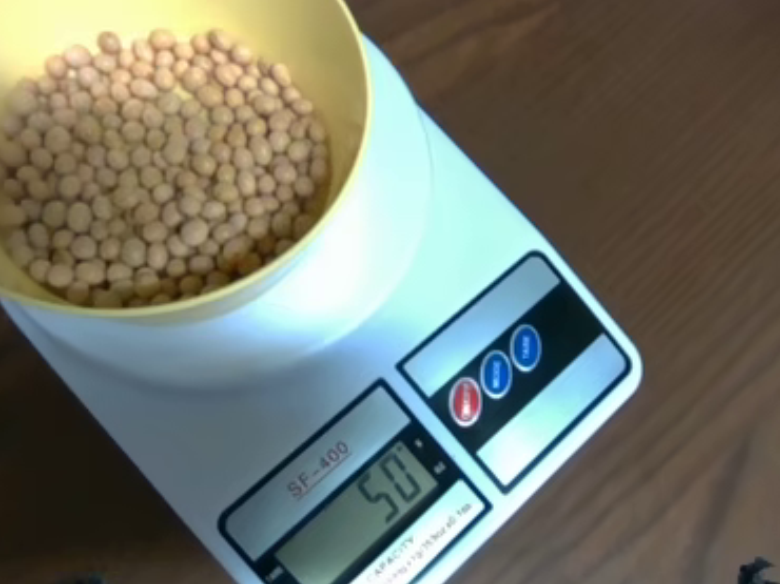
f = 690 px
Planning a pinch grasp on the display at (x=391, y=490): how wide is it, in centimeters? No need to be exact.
2 cm

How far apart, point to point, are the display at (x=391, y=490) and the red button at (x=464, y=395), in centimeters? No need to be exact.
4 cm

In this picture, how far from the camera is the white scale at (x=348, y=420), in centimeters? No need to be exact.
22 cm

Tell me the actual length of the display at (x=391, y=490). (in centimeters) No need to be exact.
5 cm

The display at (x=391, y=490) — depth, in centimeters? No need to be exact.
22 cm

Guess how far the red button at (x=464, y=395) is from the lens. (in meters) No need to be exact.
0.23 m

